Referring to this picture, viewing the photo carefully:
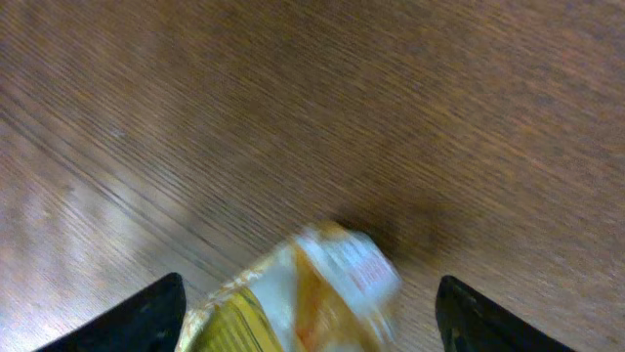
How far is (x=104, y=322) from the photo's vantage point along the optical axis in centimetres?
6.4

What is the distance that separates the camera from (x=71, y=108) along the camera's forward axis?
159 mm

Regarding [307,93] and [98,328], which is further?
[307,93]

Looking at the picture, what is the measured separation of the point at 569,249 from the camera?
10.4cm

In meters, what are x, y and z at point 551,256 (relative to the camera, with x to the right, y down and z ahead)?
(0.081, 0.028, 0.106)

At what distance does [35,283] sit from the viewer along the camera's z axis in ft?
0.539

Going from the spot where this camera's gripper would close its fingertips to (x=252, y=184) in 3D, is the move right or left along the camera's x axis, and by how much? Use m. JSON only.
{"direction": "left", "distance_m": 0.024}

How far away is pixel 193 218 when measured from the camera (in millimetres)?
141

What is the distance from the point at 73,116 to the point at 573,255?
0.222 metres

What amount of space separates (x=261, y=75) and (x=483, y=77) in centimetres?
8.5

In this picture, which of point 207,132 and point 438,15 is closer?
point 438,15

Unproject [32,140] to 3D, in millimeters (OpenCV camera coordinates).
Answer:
(-147, -18, 166)

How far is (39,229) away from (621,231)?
0.819ft

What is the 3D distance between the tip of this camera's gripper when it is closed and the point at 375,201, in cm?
4.3

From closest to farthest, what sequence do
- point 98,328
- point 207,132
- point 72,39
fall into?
point 98,328 → point 207,132 → point 72,39

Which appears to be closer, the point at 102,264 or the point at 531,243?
the point at 531,243

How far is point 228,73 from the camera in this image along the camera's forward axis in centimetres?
13.7

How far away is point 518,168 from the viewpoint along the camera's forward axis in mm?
109

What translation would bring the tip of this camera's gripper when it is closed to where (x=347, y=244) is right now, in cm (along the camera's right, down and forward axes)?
(1.4, -1.0, 1.8)

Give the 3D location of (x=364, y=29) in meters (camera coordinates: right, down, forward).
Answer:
(0.021, -0.056, 0.122)

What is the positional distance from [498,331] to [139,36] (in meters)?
0.176

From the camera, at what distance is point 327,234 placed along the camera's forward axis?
117 millimetres

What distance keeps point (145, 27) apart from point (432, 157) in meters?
0.142

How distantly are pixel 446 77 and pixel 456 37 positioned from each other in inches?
0.58

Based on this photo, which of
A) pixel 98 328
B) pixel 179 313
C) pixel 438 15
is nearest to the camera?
pixel 98 328

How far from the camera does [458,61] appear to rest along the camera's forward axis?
114mm

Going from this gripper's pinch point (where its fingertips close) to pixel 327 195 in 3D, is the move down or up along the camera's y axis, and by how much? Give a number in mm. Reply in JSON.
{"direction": "up", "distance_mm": 27}
